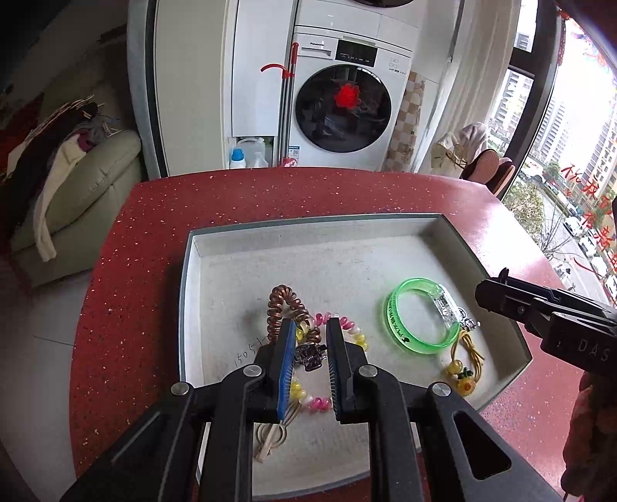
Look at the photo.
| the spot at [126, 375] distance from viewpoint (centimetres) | 13.6 |
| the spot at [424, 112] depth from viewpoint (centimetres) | 112.8 |
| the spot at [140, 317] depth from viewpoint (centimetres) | 17.2 |
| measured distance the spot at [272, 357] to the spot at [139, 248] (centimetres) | 22.9 |
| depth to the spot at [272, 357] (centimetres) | 9.0 |
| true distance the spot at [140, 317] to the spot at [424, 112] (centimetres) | 161.5 |
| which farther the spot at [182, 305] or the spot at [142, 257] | spot at [142, 257] |
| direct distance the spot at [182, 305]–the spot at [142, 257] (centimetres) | 11.8 |
